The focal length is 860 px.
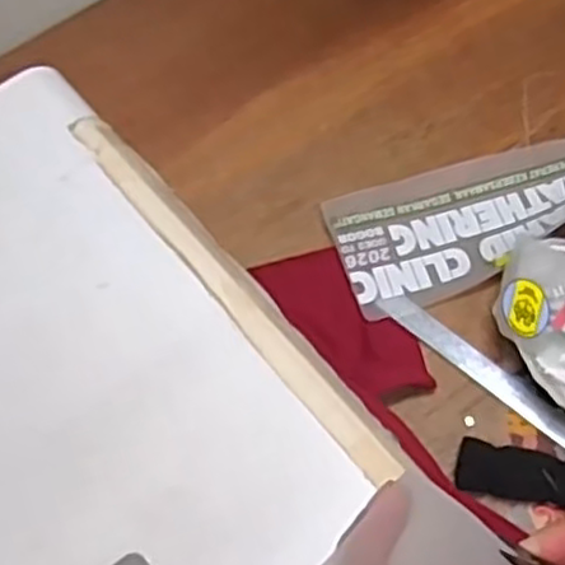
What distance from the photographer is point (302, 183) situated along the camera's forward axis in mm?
896

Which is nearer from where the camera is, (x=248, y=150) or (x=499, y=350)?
(x=499, y=350)

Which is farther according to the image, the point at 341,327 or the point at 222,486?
the point at 341,327

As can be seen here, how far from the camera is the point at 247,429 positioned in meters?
0.616

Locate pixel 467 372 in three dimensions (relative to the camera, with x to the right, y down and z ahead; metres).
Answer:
(0.173, 0.084, 0.791)

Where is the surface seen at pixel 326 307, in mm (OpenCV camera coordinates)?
(43, 24, 831)

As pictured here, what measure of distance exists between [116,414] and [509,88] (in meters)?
0.562

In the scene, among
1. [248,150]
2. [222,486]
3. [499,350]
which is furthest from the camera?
[248,150]

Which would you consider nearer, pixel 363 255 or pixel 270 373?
pixel 270 373

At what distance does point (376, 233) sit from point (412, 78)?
0.652 feet

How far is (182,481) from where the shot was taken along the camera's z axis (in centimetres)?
60.6

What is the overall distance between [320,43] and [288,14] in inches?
2.39

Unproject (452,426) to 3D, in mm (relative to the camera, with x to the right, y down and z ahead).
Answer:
(156, 132, 773)

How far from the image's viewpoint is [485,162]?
894 millimetres

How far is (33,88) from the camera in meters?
0.753

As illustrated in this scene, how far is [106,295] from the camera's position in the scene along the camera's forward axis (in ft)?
2.197

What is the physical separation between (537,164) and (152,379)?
478 mm

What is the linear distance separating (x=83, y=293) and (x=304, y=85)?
1.332ft

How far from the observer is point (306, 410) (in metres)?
0.615

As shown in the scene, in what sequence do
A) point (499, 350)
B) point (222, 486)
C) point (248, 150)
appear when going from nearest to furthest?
point (222, 486) < point (499, 350) < point (248, 150)

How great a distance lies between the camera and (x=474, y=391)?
2.578 feet

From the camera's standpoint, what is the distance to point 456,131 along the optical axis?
35.93 inches

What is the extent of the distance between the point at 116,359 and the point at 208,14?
0.543 metres
